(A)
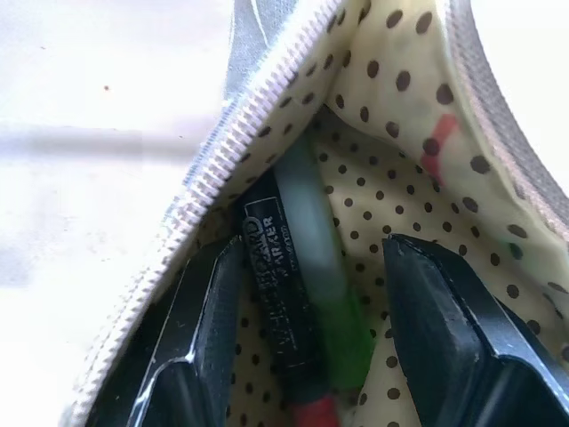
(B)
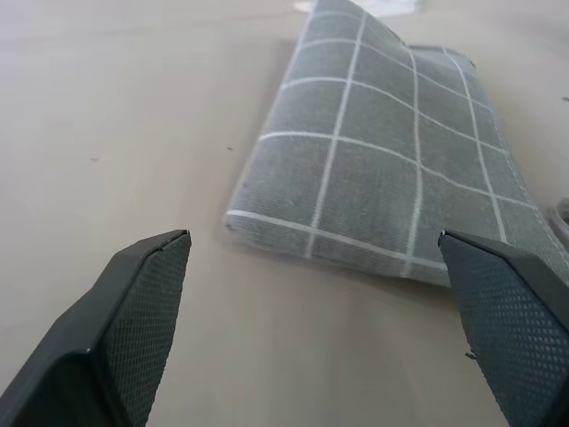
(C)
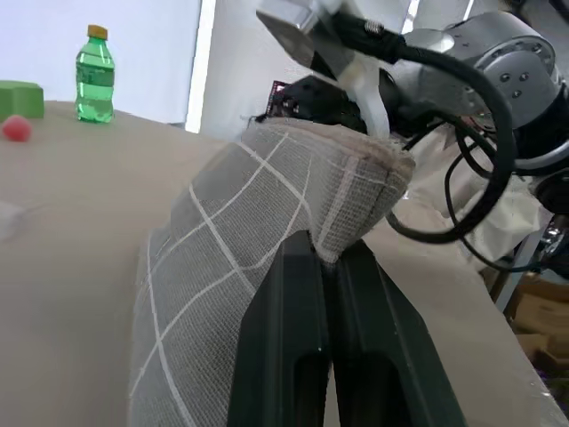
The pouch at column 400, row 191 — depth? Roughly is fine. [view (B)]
About 0.14 metres.
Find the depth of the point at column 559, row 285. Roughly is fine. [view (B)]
That's 0.07 metres.
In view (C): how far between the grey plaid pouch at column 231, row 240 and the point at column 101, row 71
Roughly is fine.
About 0.62 metres, straight-line.
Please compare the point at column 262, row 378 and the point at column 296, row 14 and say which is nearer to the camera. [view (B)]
The point at column 262, row 378 is closer to the camera.
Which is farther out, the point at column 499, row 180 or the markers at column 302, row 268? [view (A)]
It would be the markers at column 302, row 268.
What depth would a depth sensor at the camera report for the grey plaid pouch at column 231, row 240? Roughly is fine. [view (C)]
0.13 metres from the camera.
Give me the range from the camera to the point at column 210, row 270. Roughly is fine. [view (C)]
Maybe 0.13 metres.
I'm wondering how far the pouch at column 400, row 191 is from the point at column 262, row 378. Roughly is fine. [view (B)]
Looks like 0.08 metres.
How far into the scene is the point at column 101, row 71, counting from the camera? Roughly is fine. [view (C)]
About 0.61 metres from the camera.
